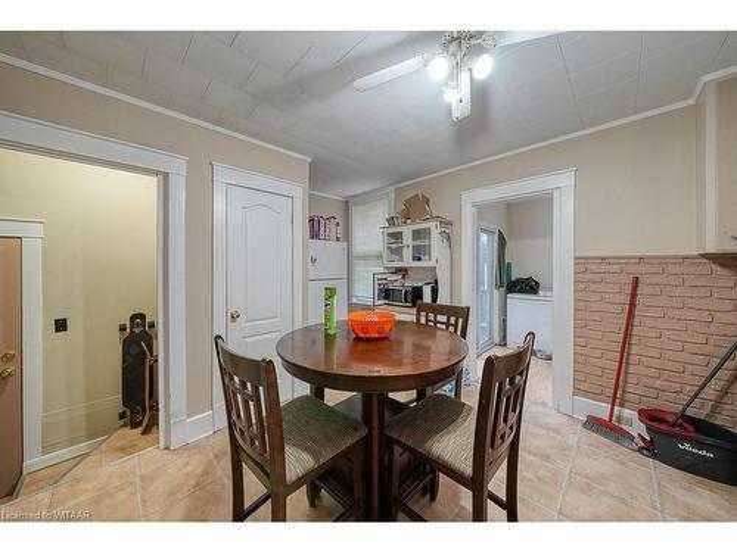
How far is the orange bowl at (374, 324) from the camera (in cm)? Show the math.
Endpoints: (347, 322), (395, 320)
Physical size ≈ 25.9 cm
Size in the image = √((395 - 347)² + (322 - 320)²) = 48 px
Focal length ≈ 290 px
Distance = focal length × physical size / size in the image = 290 × 25.9 / 48 = 156.5 cm
